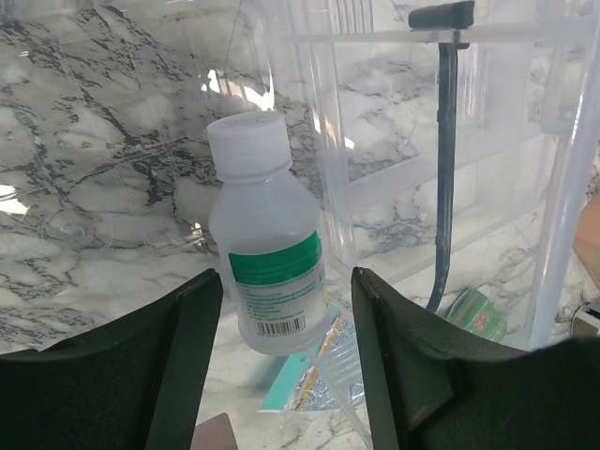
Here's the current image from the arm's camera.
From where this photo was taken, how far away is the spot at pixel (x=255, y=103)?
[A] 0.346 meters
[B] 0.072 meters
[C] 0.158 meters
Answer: C
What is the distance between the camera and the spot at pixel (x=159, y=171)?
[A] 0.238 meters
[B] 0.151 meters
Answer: B
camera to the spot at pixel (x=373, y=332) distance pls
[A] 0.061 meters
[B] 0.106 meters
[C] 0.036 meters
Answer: B
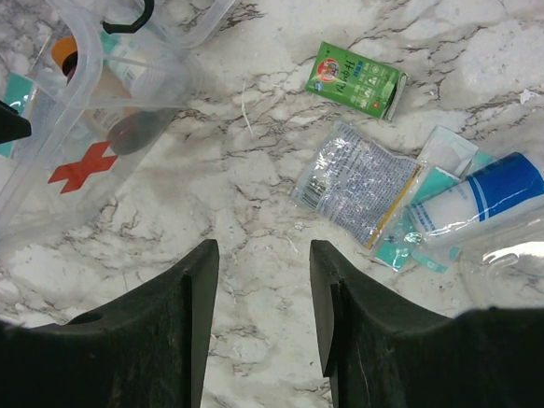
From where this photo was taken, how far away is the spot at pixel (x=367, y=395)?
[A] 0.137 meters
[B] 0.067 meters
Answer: B
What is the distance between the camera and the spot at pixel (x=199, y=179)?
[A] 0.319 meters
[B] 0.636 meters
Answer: A
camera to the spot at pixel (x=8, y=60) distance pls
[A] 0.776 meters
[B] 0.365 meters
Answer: B
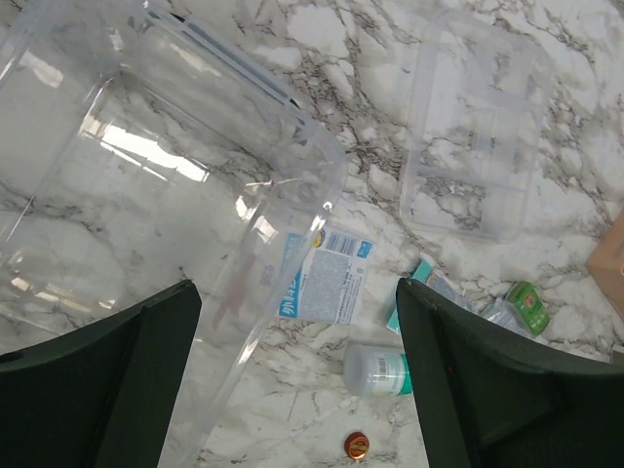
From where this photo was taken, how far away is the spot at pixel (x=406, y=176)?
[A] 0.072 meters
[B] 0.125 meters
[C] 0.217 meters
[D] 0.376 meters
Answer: D
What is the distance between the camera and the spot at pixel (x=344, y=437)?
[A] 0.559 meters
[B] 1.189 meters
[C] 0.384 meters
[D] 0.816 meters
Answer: C
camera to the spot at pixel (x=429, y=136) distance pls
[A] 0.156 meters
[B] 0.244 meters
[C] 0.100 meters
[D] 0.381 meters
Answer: D
